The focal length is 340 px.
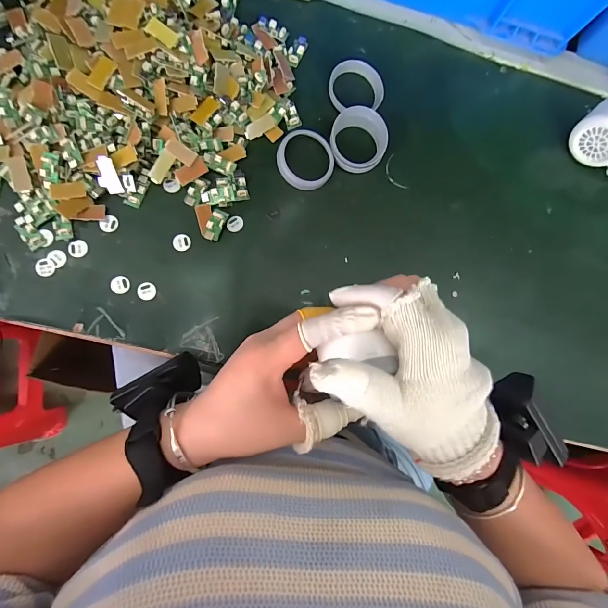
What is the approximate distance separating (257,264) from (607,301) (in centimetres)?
41.1

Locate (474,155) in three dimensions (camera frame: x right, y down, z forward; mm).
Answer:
(198, -172, 393)

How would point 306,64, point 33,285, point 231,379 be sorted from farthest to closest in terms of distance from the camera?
point 306,64, point 33,285, point 231,379

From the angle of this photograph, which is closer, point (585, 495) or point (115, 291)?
point (115, 291)

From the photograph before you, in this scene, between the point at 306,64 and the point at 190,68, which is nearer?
the point at 190,68

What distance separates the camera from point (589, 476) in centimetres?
80.3

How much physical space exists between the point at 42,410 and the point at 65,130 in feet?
2.759

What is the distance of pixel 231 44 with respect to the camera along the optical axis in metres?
0.353

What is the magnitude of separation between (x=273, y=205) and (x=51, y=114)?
0.220 meters

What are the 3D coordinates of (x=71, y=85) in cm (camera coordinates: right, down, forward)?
(-21.8, -20.5, 31.8)

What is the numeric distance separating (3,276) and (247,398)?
0.272m

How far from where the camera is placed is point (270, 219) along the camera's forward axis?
339 mm

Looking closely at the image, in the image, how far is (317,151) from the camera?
1.154 feet

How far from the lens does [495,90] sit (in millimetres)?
401

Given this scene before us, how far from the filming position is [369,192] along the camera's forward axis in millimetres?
365

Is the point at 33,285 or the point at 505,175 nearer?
the point at 33,285

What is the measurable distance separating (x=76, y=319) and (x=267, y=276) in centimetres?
18.0

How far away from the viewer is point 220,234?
0.334m

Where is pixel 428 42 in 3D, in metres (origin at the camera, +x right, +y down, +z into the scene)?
(0.143, -0.301, 0.389)

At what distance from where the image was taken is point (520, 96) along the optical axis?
40.4cm

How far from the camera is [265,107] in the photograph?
35.1 cm

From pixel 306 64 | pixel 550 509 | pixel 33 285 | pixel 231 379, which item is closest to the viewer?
pixel 231 379

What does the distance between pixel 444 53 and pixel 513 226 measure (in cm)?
21.4
